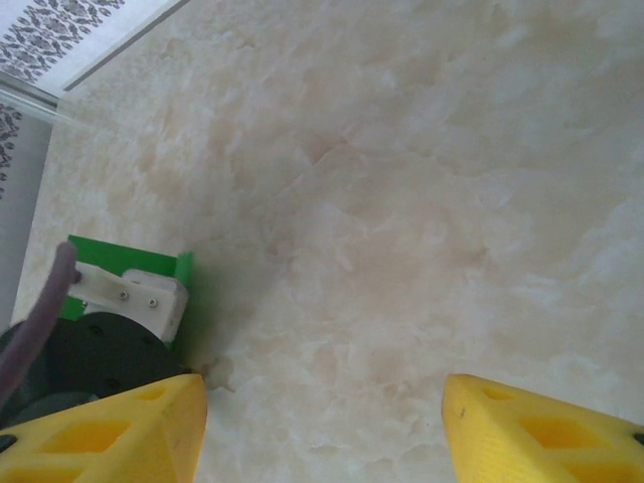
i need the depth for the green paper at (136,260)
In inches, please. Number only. 12.4
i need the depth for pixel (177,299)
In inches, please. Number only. 10.5
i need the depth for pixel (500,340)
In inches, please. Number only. 7.9
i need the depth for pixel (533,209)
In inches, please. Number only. 8.0
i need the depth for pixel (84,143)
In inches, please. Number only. 23.4
